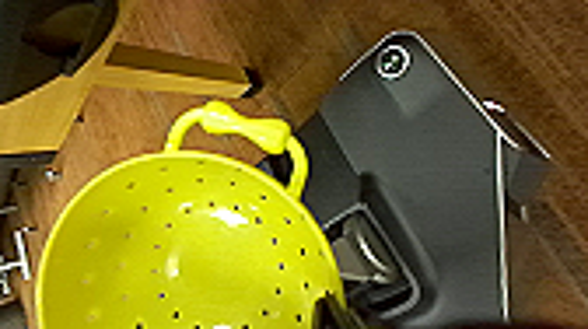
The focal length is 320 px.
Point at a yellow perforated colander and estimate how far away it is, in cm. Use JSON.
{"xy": [187, 250], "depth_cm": 15.4}
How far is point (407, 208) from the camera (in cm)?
52.1
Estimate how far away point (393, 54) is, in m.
0.527
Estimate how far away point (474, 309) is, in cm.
45.3
